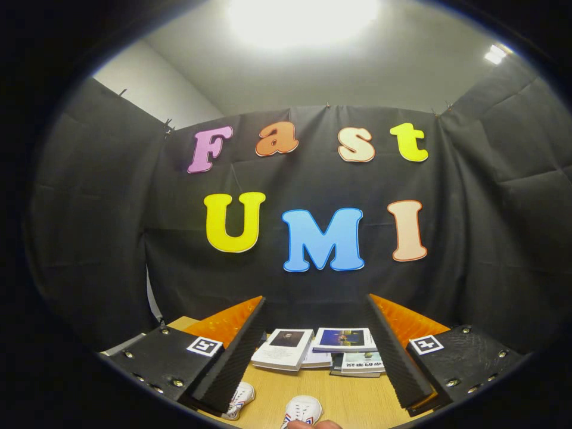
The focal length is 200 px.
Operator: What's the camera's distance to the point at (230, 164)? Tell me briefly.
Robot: 1051 mm or so.
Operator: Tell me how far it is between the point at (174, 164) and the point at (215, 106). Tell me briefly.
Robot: approx 2477 mm
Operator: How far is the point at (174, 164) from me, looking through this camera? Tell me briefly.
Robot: It's about 1184 mm away.
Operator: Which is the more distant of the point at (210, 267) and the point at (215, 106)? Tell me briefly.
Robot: My answer is the point at (215, 106).
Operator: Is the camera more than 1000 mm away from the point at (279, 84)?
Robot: Yes
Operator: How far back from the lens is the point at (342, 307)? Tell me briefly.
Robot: That's 737 mm.
